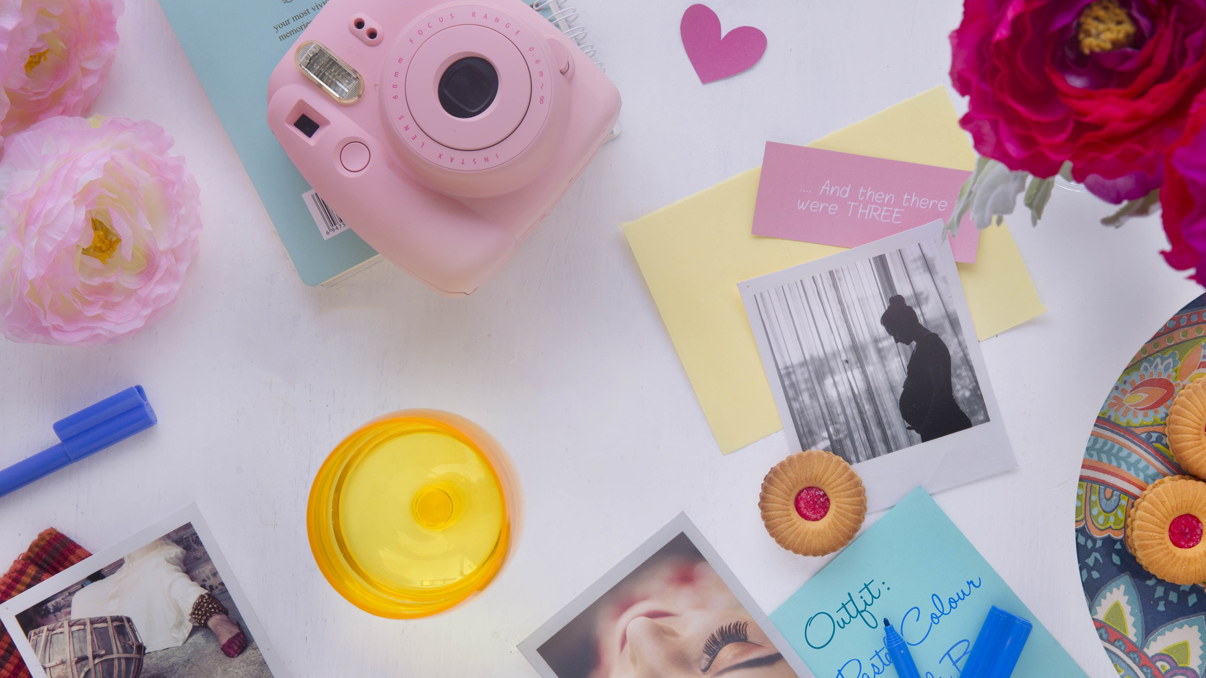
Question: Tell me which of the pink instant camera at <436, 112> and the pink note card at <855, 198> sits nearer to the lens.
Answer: The pink instant camera.

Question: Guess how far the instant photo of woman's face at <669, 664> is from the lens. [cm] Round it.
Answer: Somewhere near 45 centimeters.

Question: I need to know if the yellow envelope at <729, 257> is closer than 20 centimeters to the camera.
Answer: no

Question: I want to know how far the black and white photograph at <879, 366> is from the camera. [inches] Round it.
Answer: 18 inches from the camera.

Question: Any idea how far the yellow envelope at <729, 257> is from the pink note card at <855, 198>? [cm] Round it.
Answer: Around 6 centimeters.

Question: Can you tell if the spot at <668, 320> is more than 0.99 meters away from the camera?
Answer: no

